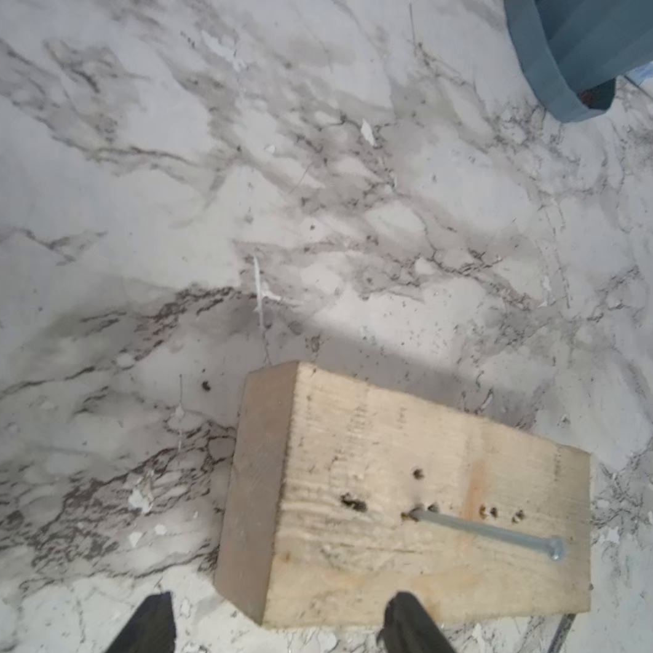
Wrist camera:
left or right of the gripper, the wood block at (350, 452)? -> right
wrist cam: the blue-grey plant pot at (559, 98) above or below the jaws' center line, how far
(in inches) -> 4.7 up
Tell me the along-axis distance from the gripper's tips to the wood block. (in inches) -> 2.2
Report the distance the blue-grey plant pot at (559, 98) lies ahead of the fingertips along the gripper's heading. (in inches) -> 11.6
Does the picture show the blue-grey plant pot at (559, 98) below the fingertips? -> no
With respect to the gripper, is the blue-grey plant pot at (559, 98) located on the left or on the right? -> right
